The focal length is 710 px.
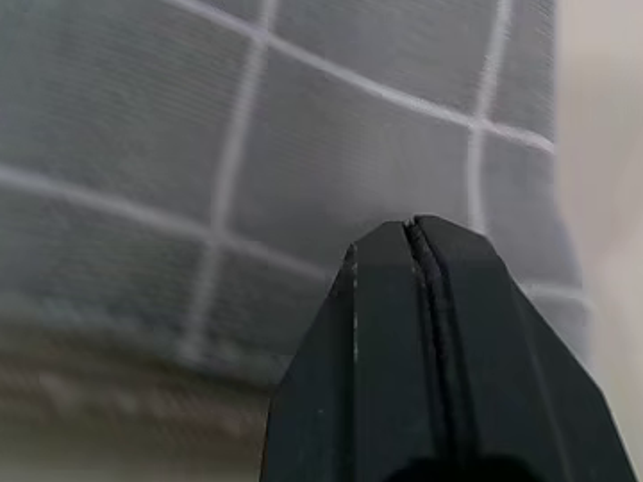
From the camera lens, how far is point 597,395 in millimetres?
63

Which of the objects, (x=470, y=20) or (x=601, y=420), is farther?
(x=470, y=20)

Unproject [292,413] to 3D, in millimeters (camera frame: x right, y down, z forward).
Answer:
(-2, 15, 62)

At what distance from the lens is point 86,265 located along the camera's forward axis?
8.3cm

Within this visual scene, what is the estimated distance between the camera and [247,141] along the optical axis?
97mm

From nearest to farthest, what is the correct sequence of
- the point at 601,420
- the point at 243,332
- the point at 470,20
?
the point at 601,420 → the point at 243,332 → the point at 470,20

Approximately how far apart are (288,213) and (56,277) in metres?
0.030

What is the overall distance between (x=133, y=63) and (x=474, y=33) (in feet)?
0.188

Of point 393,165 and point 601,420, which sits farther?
point 393,165

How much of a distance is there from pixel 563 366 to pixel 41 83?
7.1 centimetres

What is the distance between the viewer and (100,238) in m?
0.084

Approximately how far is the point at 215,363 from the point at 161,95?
3.7 cm

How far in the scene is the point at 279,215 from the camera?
9.4 centimetres

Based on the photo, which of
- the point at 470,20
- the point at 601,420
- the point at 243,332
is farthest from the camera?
the point at 470,20

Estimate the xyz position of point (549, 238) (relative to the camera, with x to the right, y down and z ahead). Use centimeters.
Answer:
(3.7, 0.0, 11.2)

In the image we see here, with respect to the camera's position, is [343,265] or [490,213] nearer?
[343,265]

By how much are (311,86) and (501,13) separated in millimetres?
41

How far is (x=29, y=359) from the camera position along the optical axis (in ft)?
0.272

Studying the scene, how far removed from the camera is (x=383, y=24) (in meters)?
0.113

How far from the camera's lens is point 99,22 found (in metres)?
0.096

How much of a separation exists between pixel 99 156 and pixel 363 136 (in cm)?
3.8

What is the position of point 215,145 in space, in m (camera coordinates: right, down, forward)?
(-0.014, -0.013, 0.094)

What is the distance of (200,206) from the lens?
9.0 cm
